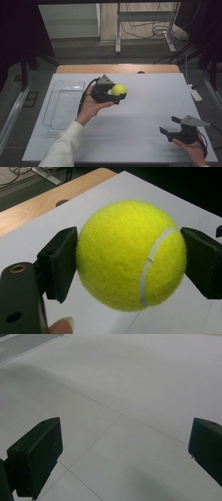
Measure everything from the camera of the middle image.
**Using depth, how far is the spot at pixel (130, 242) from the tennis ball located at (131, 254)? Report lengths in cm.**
0.6 centimeters

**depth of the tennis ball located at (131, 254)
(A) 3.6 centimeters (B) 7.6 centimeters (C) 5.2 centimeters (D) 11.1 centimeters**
(B)

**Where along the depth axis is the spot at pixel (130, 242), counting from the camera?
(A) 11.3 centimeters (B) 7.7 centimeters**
(B)

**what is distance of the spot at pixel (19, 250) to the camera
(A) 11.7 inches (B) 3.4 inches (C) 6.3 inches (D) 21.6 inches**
(A)

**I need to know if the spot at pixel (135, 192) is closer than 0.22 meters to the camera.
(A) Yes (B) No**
(B)

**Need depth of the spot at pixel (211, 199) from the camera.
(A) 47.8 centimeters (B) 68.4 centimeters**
(B)

